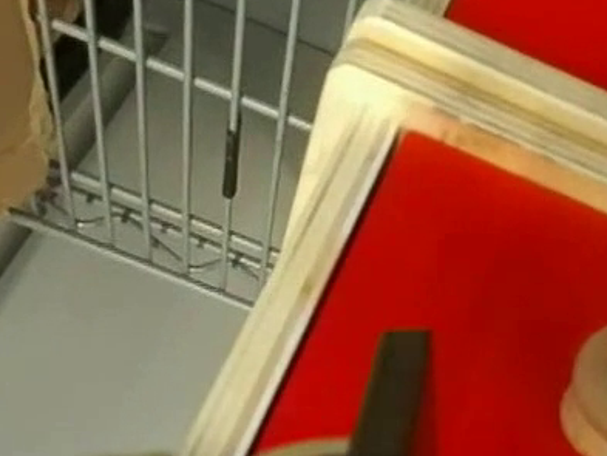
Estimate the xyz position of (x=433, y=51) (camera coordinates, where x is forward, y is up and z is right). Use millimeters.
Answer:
(228, 35, 26)

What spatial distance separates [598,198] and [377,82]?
0.050m

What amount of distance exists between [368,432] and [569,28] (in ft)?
0.475

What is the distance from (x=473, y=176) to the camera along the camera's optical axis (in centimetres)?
22.6

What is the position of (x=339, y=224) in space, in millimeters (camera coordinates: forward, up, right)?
(213, 1, 7)

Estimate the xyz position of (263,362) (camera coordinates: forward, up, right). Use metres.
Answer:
(0.194, -0.022, -0.006)

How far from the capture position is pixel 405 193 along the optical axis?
221 millimetres

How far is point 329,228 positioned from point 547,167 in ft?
0.153

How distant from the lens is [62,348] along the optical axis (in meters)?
1.161

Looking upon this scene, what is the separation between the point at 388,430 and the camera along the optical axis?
0.127 m

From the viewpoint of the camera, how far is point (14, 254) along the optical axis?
1.217 metres

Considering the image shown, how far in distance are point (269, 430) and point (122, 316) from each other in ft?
3.311

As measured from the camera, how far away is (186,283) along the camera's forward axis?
23.65 inches

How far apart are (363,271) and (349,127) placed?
0.034 metres

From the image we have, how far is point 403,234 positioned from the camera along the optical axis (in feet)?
0.707

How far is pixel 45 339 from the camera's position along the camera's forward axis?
3.827ft

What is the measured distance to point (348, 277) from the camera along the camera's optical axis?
0.207 m
